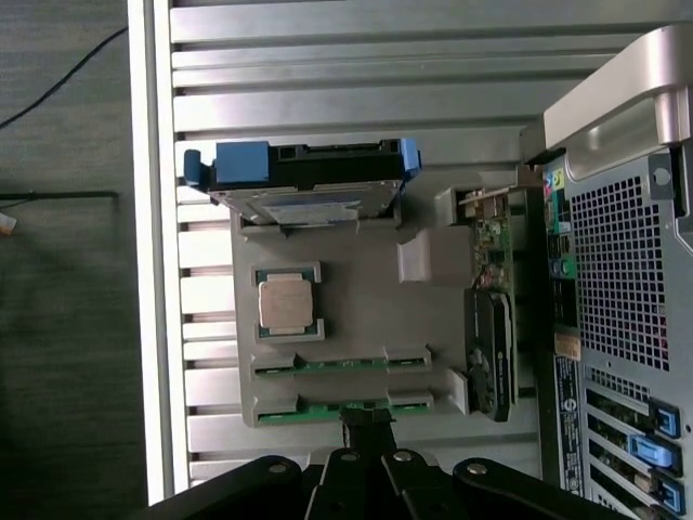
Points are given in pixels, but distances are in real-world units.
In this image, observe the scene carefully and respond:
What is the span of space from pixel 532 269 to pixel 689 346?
156mm

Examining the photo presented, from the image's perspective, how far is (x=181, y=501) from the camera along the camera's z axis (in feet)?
0.27

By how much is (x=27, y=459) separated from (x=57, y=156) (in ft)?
2.88

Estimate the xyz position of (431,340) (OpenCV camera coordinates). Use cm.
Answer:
(7.3, 6.4, 36.2)

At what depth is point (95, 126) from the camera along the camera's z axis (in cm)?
124.3

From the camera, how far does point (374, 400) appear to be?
1.177 ft

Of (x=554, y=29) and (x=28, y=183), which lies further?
(x=28, y=183)

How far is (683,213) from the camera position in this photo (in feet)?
0.72

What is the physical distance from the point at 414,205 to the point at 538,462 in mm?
248

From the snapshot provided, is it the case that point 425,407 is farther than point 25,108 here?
No

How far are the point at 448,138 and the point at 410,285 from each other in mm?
134

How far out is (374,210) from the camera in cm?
29.7

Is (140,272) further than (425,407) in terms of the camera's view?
Yes

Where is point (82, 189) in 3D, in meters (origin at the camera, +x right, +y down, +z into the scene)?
(-0.768, -0.222, 1.234)

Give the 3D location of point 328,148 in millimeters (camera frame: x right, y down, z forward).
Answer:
(-9, -60, 219)

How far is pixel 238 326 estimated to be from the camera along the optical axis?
1.193 ft

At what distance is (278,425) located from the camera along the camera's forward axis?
0.36 metres

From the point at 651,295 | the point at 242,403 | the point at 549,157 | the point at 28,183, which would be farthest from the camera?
the point at 28,183

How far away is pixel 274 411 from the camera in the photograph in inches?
13.31

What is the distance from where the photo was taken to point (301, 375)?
36.1 centimetres

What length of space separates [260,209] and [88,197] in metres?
1.18

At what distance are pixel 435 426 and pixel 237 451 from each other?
173mm

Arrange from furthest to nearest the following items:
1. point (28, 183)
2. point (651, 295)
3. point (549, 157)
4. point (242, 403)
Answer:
point (28, 183) > point (242, 403) > point (549, 157) > point (651, 295)
